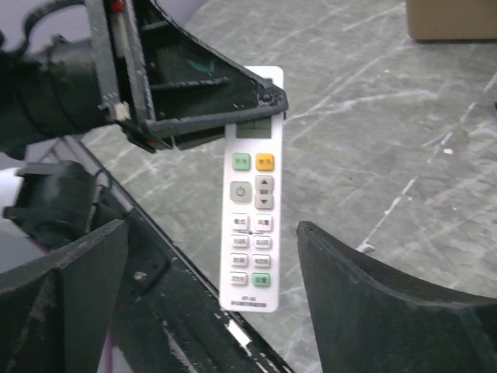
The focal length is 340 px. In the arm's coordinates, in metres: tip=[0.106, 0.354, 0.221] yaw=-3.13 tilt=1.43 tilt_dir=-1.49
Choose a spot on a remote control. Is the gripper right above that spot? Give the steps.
Remote control: at (252, 137)
Going straight down, the gripper lands at: (260, 265)
Gap right in the picture ≈ 0.012 m, after correcting for the viewing angle (in raw pixels, the point is left of the landing spot)
Gap up in the picture ≈ 0.067 m
Picture right, in the arm's axes = (cos(yaw), sin(yaw)) = (cos(-3.13), sin(-3.13)) = (-1.000, -0.012)
Picture up, in the arm's axes = (-sin(yaw), cos(yaw)) = (0.012, -1.000)
Move = gap right · picture right + gap up · picture up = 0.012 · (-1.000, -0.012) + 0.067 · (0.012, -1.000) = (-0.011, -0.067) m
New position = tip + move = (0.106, 0.354) + (-0.011, -0.067) = (0.095, 0.287) m
Distance to move = √((-0.011)² + (-0.067)²) = 0.068 m
Lined up (within 0.02 m)? 0.068 ≥ 0.02, so no
